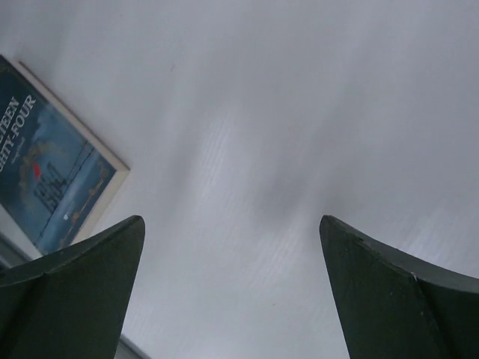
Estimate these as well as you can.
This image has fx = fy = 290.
Query: How far forward of the tool tip is the blue book, along the tool axis?
Result: 4.8 inches
Query: The blue book right of the gripper? True or false?
Result: false
